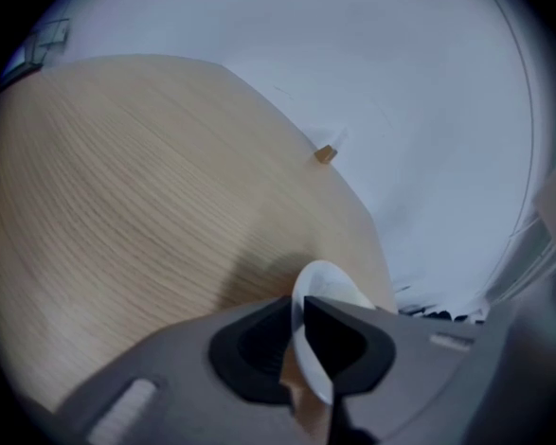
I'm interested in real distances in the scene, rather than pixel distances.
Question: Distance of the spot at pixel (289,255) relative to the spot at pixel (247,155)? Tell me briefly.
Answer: roughly 16.1 cm

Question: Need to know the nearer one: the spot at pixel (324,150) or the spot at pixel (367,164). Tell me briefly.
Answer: Should be the spot at pixel (324,150).

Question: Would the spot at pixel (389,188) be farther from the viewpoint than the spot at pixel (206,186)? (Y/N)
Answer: Y.

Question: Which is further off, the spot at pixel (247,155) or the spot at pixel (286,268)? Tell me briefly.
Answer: That would be the spot at pixel (247,155).

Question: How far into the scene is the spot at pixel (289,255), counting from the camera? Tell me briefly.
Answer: About 17.3 cm.

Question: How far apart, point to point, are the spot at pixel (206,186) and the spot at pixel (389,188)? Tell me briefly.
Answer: Estimated: 71.5 cm.

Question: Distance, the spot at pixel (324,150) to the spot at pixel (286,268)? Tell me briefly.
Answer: Around 41.2 cm.

